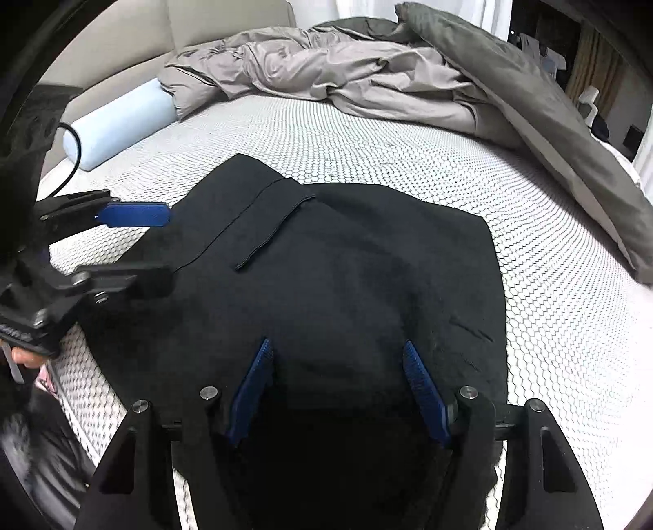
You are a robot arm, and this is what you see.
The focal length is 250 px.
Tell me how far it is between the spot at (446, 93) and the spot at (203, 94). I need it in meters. About 0.653m.
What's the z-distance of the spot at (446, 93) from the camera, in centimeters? About 40.5cm.
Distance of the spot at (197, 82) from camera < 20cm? No.
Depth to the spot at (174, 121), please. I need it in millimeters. About 521mm.
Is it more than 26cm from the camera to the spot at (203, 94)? Yes.
